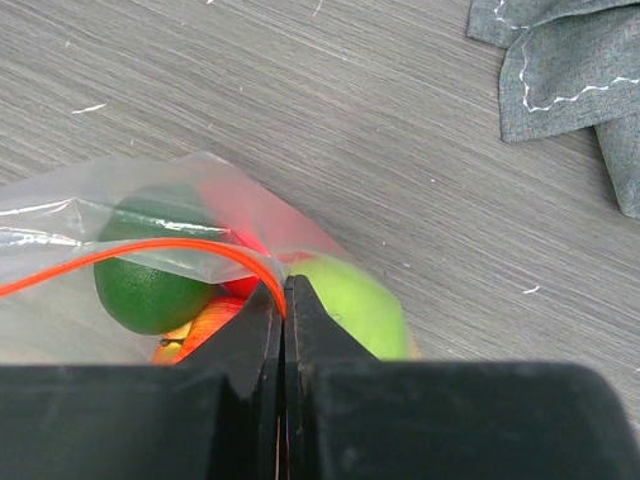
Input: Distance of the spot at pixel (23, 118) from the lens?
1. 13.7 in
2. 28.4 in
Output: 1. 13.7 in
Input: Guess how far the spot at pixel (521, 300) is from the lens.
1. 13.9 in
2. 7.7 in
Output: 1. 13.9 in
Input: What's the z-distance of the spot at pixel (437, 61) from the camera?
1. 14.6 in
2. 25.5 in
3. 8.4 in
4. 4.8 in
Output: 1. 14.6 in
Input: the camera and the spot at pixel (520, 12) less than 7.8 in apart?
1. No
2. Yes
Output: 1. No
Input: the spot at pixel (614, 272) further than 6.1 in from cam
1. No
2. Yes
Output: 2. Yes
